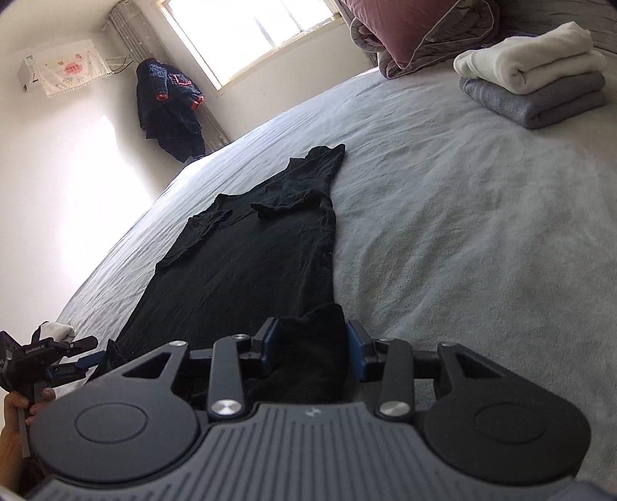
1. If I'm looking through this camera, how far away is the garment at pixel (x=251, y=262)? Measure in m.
Estimated at 0.292 metres.
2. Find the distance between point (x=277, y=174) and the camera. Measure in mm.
The depth is 515 millimetres.
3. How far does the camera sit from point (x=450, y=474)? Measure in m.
0.034 metres from the camera.
